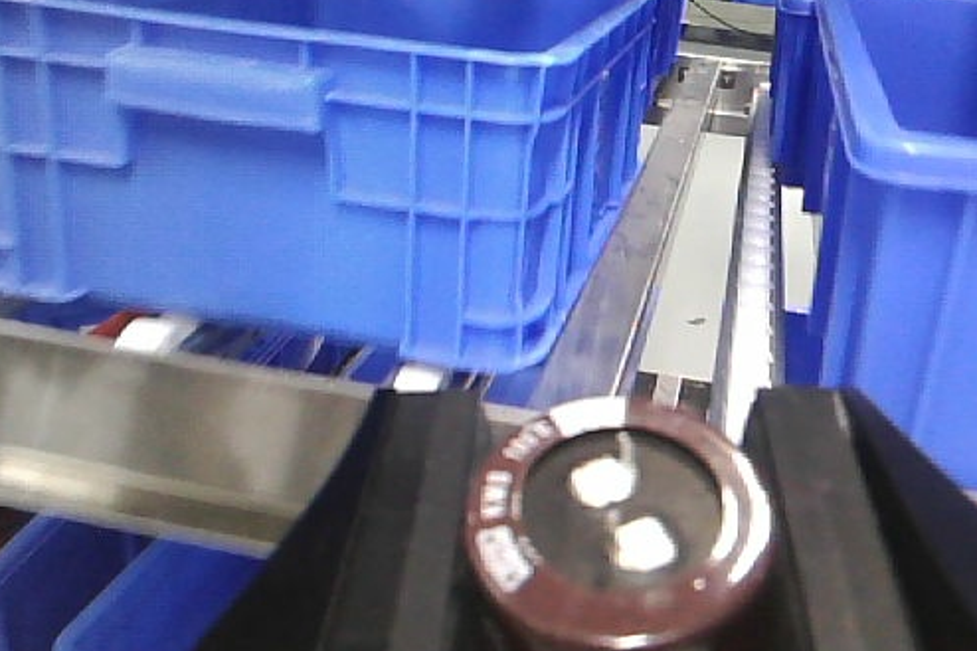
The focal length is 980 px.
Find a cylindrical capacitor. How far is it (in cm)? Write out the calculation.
Position in the image: (621, 521)
Endpoints: (467, 549), (770, 549)
Size in pixels = 770 - 467 = 303 px
Real size ≈ 2.6 cm
Distance = focal length × real size / size in pixels = 980 × 2.6 / 303 = 8.4 cm
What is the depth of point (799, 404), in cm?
10.5
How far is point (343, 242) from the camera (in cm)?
46.9
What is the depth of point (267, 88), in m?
0.43
